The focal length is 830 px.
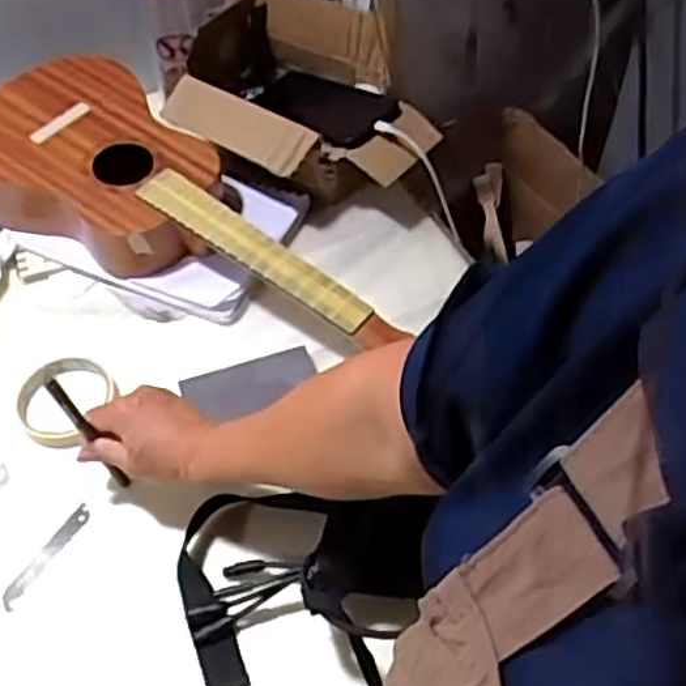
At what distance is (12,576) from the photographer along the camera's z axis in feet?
2.111

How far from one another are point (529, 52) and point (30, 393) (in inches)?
27.35

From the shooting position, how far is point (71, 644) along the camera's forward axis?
61.2 cm

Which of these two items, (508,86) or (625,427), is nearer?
(625,427)

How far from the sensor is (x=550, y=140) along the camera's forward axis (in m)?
1.006

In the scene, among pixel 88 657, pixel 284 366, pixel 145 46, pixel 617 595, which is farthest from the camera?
pixel 145 46

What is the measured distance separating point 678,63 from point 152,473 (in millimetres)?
606

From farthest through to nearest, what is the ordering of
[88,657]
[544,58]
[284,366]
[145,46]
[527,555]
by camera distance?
[544,58] > [145,46] > [284,366] > [88,657] > [527,555]

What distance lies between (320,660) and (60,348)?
387 millimetres

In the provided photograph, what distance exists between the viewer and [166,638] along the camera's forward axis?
2.016 ft

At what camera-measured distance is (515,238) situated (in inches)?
41.73

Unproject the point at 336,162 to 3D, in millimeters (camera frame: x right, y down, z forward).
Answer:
(-7, -178, 830)

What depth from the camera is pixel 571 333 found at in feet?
0.867

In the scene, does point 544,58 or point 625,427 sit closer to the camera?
point 625,427

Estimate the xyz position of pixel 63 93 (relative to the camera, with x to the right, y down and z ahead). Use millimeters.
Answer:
(-290, -258, 870)

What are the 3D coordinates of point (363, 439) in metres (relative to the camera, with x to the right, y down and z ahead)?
(0.012, 0.054, 0.462)

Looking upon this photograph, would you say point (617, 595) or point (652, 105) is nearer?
point (617, 595)

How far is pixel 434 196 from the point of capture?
860 mm

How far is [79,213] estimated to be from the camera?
0.781 meters

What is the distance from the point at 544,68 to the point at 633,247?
87.3 cm

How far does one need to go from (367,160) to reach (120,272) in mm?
265

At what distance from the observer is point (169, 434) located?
618 millimetres

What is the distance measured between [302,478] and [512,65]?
703 mm
